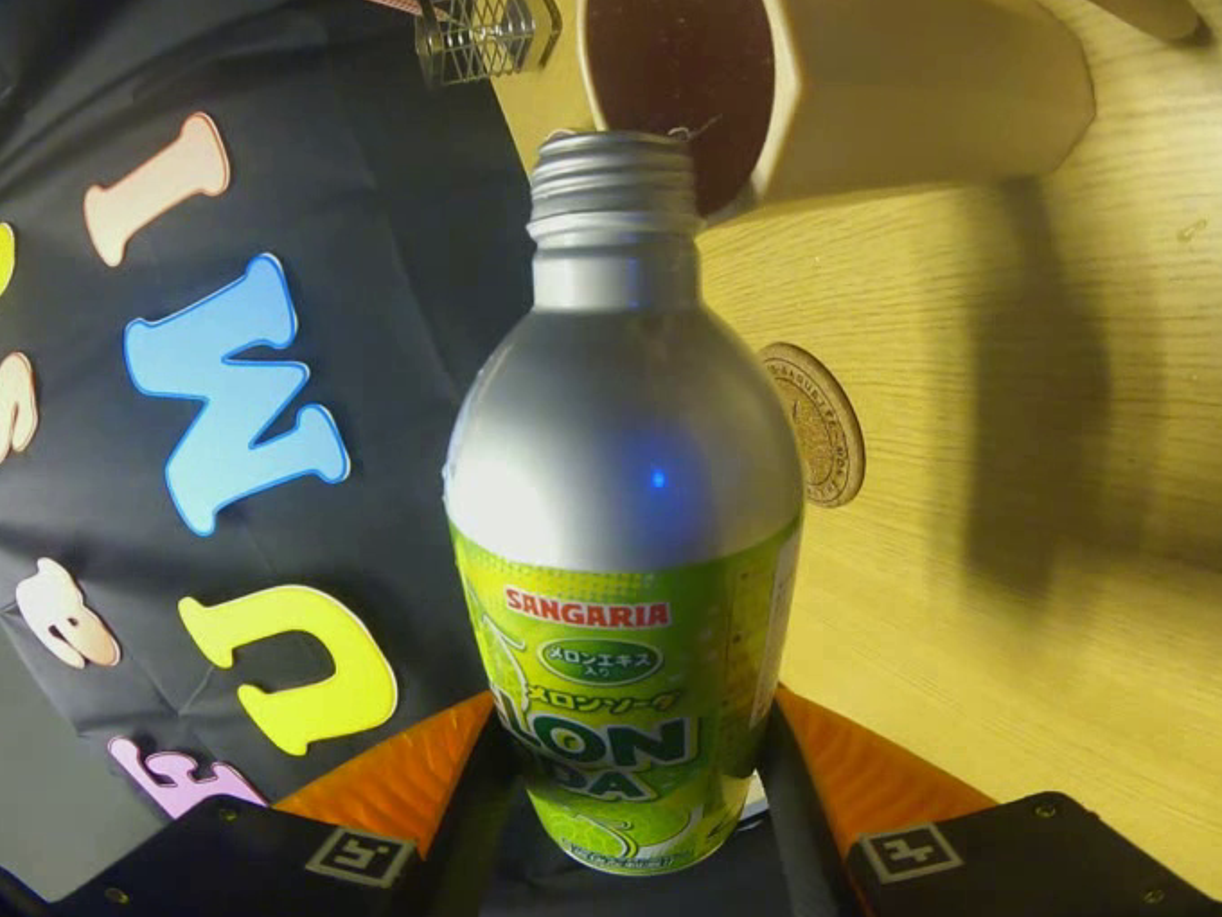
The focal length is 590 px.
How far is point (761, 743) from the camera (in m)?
0.125
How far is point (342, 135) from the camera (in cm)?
61.1
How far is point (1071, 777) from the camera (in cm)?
20.1
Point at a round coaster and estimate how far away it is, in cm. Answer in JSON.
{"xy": [822, 423], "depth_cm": 29.7}
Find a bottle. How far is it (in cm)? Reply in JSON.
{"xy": [622, 516], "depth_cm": 8.1}
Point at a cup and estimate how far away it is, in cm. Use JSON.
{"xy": [840, 67], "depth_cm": 6.8}
